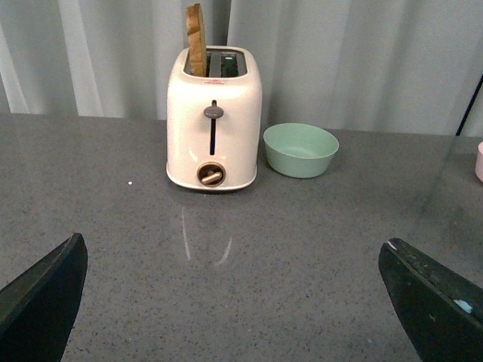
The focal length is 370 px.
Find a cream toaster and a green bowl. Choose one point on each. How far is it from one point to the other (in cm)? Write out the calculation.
Cream toaster: at (212, 110), depth ≈ 44.6 cm
Green bowl: at (301, 150), depth ≈ 64.9 cm
Offset in the image plane ≈ 16.9 cm
Depth offset = 64.9 - 44.6 = 20.3 cm
Total distance = sqrt(offset in the image plane^2 + depth offset^2) = sqrt(16.9^2 + 20.3^2) = 26.4 cm
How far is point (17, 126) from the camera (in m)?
0.742
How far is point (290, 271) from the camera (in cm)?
41.6
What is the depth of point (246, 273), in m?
0.412
